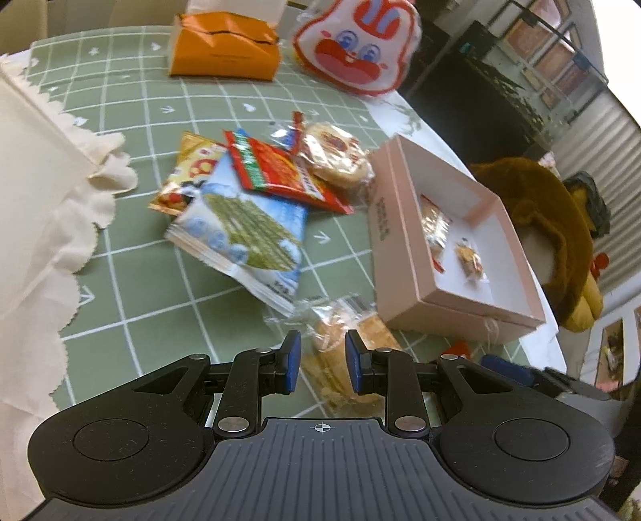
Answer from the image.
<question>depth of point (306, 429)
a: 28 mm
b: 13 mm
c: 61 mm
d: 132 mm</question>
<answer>c</answer>
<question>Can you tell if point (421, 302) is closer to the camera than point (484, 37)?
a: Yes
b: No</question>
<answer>a</answer>
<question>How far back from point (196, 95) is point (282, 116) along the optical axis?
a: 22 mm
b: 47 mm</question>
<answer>b</answer>
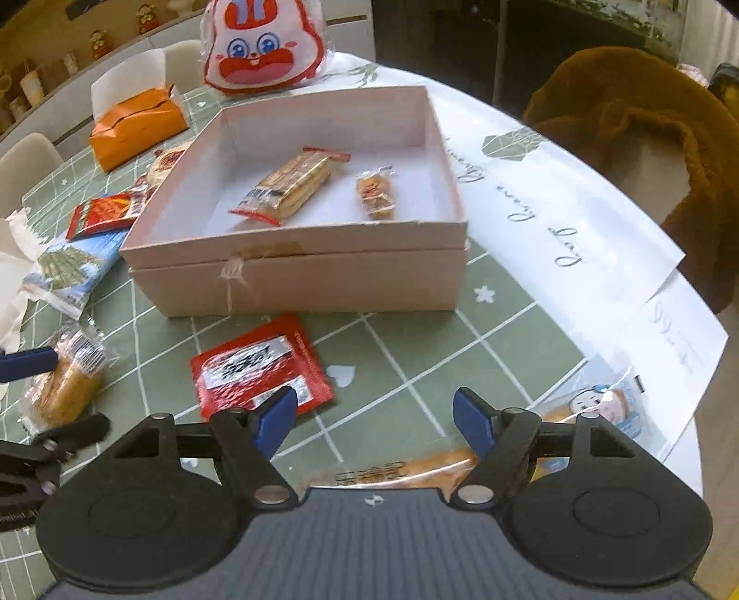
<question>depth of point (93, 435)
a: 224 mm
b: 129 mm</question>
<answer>b</answer>
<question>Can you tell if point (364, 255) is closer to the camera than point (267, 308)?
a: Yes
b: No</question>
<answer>a</answer>
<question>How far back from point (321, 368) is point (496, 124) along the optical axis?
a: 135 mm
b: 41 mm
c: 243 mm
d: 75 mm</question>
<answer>a</answer>
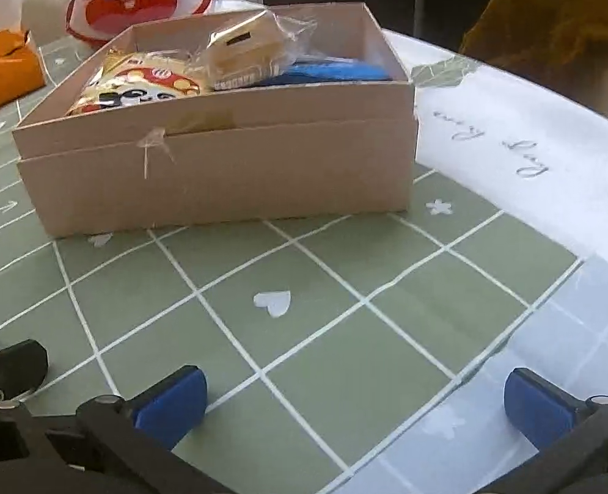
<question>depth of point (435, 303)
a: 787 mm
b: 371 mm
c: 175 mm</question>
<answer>c</answer>
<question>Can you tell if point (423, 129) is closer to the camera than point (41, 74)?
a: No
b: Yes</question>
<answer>b</answer>
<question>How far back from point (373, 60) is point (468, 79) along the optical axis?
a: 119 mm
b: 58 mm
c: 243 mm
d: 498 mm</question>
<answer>b</answer>
